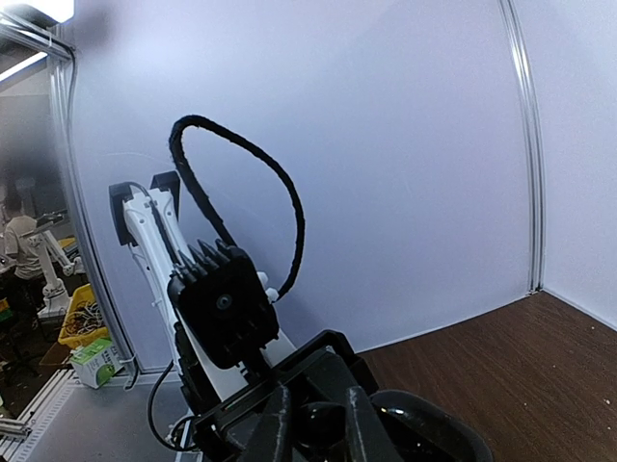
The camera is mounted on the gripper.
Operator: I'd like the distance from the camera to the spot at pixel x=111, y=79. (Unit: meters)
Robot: Approximately 0.510 meters.
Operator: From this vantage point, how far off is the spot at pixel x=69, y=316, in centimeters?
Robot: Around 78.5 centimeters.
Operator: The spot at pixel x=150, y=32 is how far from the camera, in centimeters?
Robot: It's roughly 50.2 centimeters from the lens.
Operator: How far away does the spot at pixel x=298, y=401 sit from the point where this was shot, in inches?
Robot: Somewhere near 5.6 inches.
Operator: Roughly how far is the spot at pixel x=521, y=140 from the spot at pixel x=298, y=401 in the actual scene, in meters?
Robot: Around 0.767 meters, point to point.
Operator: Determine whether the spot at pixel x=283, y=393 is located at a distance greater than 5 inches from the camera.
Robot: No.
